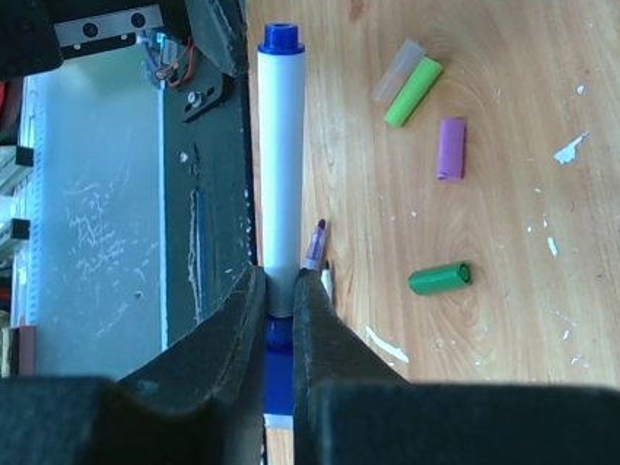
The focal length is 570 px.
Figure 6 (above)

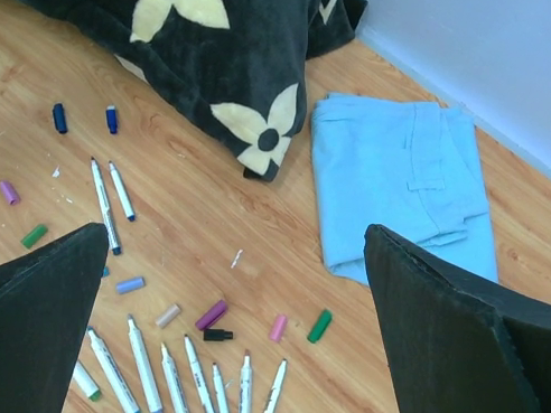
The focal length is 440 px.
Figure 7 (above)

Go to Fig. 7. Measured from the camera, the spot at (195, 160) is 58 cm away.
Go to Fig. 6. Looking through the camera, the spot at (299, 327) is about 10 cm away.
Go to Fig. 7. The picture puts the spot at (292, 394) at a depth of 51 cm.
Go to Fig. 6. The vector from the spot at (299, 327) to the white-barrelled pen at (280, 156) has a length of 4 cm.
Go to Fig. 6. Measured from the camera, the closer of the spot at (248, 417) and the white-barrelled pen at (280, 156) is the spot at (248, 417).
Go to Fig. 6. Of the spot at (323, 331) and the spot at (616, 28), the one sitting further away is the spot at (616, 28).
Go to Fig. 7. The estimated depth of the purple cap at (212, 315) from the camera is 51 cm.
